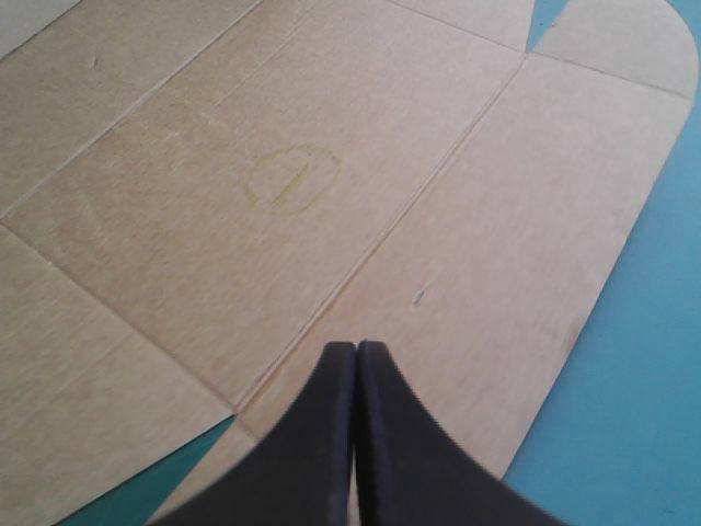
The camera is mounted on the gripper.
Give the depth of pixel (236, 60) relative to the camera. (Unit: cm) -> About 37.0 centimetres from the camera.
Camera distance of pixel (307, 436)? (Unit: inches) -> 3.2 inches, roughly.
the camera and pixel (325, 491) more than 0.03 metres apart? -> Yes
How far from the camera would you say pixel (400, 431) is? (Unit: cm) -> Pixel (400, 431) sits about 8.3 centimetres away.
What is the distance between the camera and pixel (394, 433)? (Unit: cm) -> Roughly 8.2 centimetres.
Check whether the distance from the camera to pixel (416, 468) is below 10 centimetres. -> Yes
